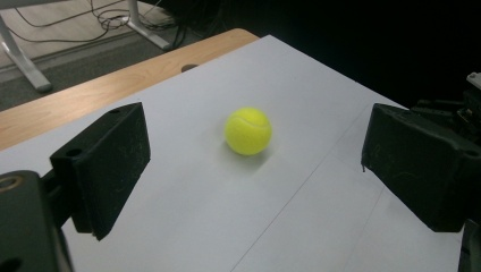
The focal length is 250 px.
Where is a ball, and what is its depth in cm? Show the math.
Position in the image: (247, 132)
Edge pixels: (237, 110), (258, 152)
Size in the image = √((258 − 237)² + (152 − 110)²) = 47 px
Real size ≈ 6.4 cm
Distance from the camera = focal length × real size ÷ size in the image = 250 × 6.4 ÷ 47 = 34.0 cm
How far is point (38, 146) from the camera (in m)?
0.311
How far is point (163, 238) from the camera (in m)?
0.261
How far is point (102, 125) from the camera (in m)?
0.076
